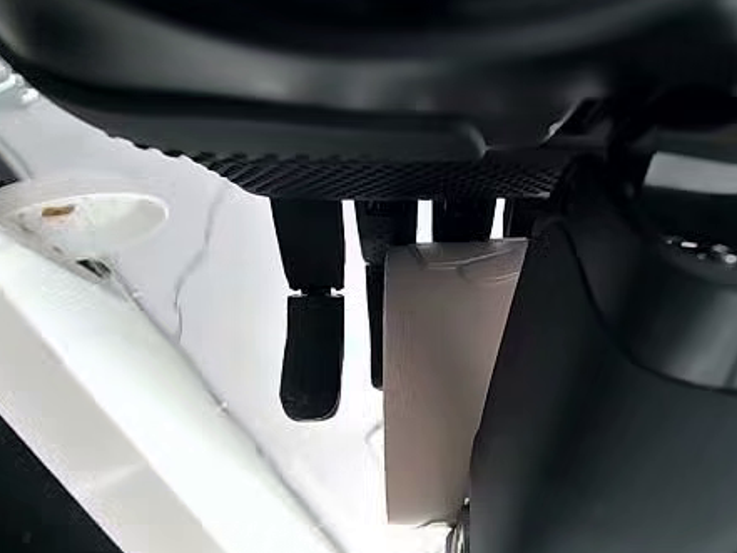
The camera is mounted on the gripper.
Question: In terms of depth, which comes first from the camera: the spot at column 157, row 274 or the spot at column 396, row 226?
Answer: The spot at column 396, row 226 is in front.

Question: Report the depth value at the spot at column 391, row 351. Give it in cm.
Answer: 10.3 cm or so.

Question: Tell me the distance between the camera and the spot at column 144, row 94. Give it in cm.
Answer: I'd estimate 5.8 cm.

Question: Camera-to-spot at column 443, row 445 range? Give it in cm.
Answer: Roughly 9.6 cm from the viewpoint.

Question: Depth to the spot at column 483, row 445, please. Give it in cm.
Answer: It's roughly 7.8 cm from the lens.

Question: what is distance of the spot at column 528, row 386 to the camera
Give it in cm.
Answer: Looks like 6.2 cm.

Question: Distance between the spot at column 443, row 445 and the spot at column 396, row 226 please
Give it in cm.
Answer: Somewhere around 5.8 cm.

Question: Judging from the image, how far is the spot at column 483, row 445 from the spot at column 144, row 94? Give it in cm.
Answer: Roughly 6.5 cm in a straight line.

